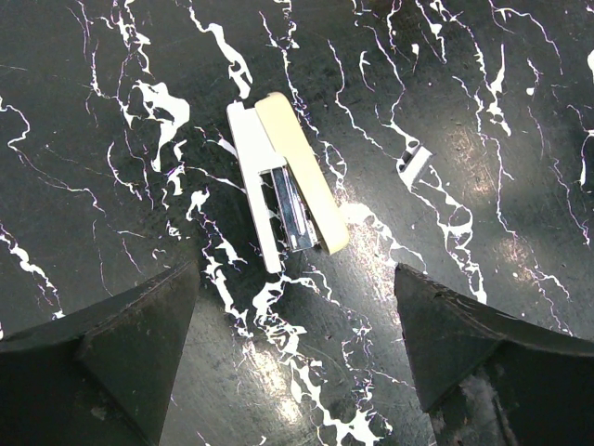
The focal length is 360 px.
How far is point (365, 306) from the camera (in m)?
0.25
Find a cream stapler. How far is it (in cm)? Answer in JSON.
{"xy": [271, 143], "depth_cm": 21.2}
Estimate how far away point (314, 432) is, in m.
0.25
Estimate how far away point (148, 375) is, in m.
0.10
